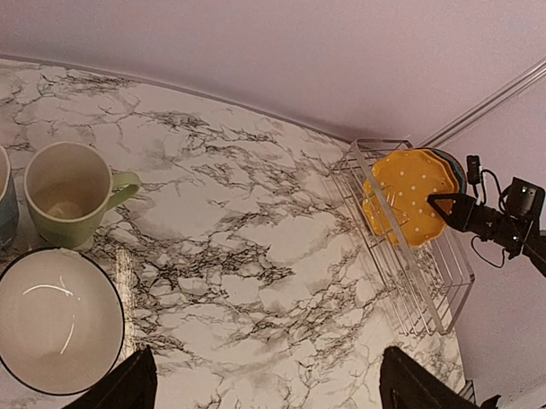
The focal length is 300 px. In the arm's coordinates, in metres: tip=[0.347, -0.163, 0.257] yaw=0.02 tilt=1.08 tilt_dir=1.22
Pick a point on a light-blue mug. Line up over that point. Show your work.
Light-blue mug: pixel (2, 208)
Going straight down, the gripper lands at: (134, 363)
Offset right in the picture: about -0.147 m
Offset up in the picture: about 0.092 m
Picture right, in the arm's axes = (cos(yaw), sin(yaw)) = (cos(0.02), sin(0.02)) = (1.000, 0.020)
Picture up, in the arm's axes = (-sin(yaw), cos(yaw)) = (-0.020, 1.000)
Move = offset right * picture right + offset up * picture up = -0.147 * (1.000, 0.020) + 0.092 * (-0.020, 1.000) = (-0.149, 0.089) m
Target = tip + move = (0.347, -0.163) + (-0.149, 0.089) = (0.198, -0.074) m
Distance to move = sqrt((-0.149)^2 + 0.089^2) = 0.174 m
Lined up to begin with (within 0.02 m)? 0.174 >= 0.02, so no
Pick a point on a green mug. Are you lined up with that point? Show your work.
Green mug: pixel (70, 184)
Going straight down, the gripper lands at: (134, 363)
Offset right in the picture: about -0.107 m
Offset up in the picture: about 0.163 m
Picture right, in the arm's axes = (cos(yaw), sin(yaw)) = (cos(0.02), sin(0.02)) = (1.000, 0.020)
Picture up, in the arm's axes = (-sin(yaw), cos(yaw)) = (-0.020, 1.000)
Move = offset right * picture right + offset up * picture up = -0.107 * (1.000, 0.020) + 0.163 * (-0.020, 1.000) = (-0.110, 0.161) m
Target = tip + move = (0.347, -0.163) + (-0.110, 0.161) = (0.237, -0.002) m
Distance to move = sqrt((-0.110)^2 + 0.161^2) = 0.195 m
Lined up (within 0.02 m)? 0.195 >= 0.02, so no
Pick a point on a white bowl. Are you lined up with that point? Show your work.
White bowl: pixel (56, 309)
Going straight down, the gripper lands at: (134, 363)
Offset right in the picture: about -0.087 m
Offset up in the picture: about 0.037 m
Picture right, in the arm's axes = (cos(yaw), sin(yaw)) = (cos(0.02), sin(0.02)) = (1.000, 0.020)
Picture up, in the arm's axes = (-sin(yaw), cos(yaw)) = (-0.020, 1.000)
Move = offset right * picture right + offset up * picture up = -0.087 * (1.000, 0.020) + 0.037 * (-0.020, 1.000) = (-0.088, 0.035) m
Target = tip + move = (0.347, -0.163) + (-0.088, 0.035) = (0.259, -0.128) m
Distance to move = sqrt((-0.088)^2 + 0.035^2) = 0.095 m
Lined up (within 0.02 m)? 0.095 >= 0.02, so no
